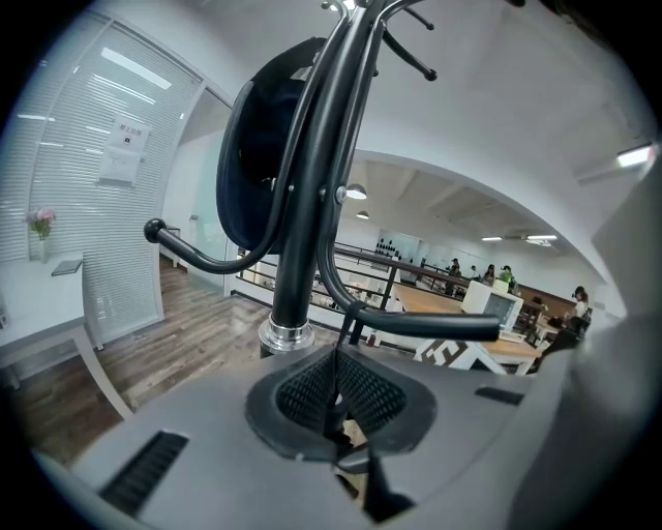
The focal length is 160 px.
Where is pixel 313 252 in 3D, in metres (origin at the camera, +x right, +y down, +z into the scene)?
(-0.013, -0.010, 0.114)

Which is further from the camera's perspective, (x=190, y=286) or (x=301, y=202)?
(x=190, y=286)

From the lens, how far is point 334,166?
0.322 feet

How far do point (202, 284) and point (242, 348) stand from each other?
5.117 feet

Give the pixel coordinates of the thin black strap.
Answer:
(345, 325)

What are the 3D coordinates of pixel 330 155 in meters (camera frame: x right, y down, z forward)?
(-0.001, -0.079, 0.098)

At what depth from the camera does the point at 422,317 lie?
0.240 ft

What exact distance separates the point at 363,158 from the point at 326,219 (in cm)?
201.9

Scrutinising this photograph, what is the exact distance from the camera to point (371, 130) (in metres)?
1.395

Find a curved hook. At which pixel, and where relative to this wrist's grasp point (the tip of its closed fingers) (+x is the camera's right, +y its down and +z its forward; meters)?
(435, 325), offset (0.045, -0.023, -0.043)

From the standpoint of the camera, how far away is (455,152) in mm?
1205

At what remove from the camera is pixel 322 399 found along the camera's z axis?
8.1 cm

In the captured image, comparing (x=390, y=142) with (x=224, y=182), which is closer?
(x=224, y=182)

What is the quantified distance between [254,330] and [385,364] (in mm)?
1724

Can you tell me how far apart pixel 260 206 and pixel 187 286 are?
2748 millimetres

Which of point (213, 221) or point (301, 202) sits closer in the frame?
point (301, 202)

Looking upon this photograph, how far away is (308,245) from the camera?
0.366 feet

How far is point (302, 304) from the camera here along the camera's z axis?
12.6cm

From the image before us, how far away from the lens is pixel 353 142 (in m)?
0.096
